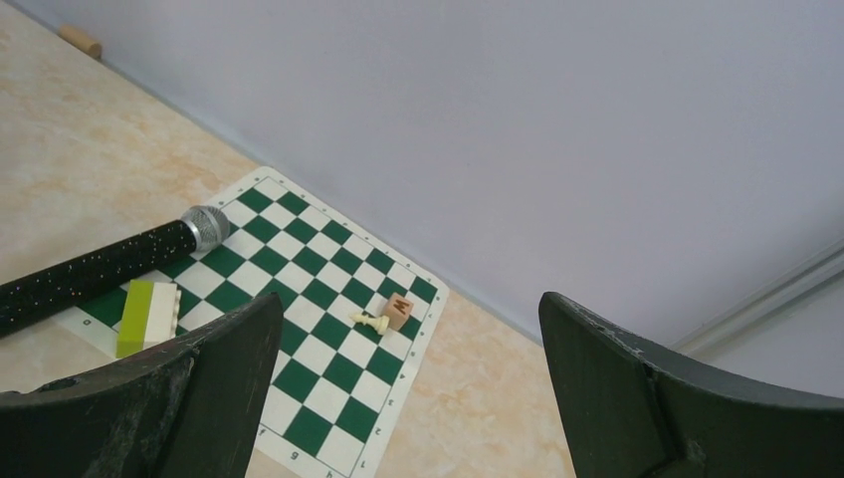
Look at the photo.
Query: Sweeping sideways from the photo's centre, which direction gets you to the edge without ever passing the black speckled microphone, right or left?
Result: right
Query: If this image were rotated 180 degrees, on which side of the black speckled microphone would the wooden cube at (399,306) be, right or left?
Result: left
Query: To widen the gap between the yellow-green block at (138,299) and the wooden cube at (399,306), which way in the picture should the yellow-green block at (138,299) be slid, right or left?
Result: left
